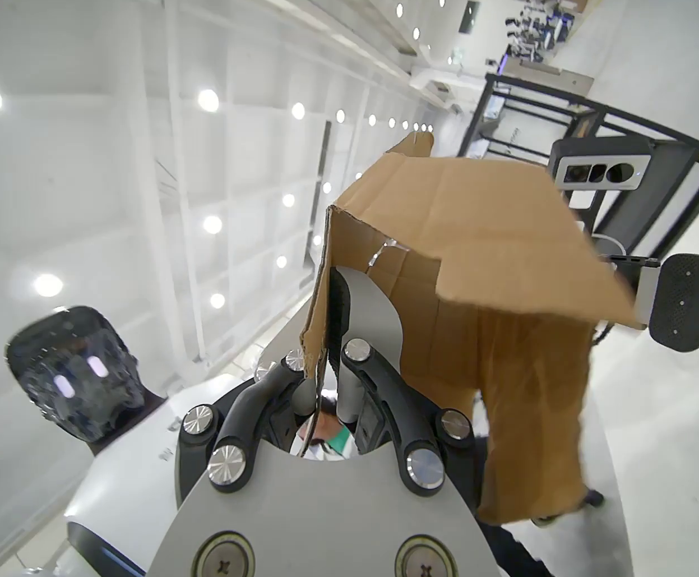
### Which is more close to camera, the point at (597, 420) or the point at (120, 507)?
The point at (120, 507)

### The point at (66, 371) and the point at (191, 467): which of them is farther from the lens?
The point at (66, 371)

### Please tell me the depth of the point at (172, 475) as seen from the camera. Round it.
About 11 inches

